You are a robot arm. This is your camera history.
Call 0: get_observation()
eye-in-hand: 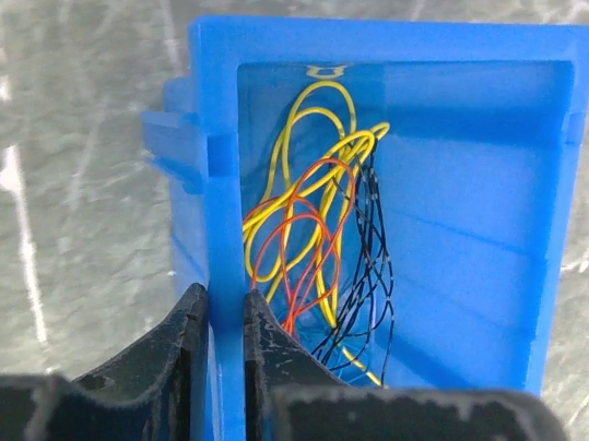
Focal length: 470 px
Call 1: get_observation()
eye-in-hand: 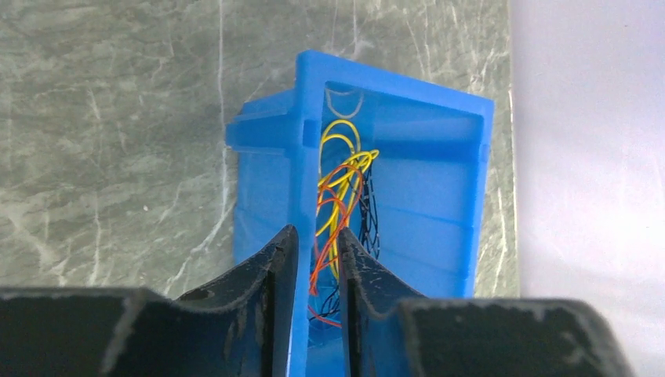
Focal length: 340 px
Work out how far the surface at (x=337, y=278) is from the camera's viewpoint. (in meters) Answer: Approx. 0.300 m.
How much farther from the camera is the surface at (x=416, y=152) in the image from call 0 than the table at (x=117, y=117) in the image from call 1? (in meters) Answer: 0.055 m.
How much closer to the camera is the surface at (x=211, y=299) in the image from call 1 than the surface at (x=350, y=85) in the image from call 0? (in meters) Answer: 0.192 m.
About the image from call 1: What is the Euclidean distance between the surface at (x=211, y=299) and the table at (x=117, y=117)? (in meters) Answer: Approx. 0.182 m.
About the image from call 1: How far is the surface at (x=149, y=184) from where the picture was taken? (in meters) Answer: Approx. 0.218 m.
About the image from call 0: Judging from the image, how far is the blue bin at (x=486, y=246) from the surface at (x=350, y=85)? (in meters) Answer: Approx. 0.109 m.
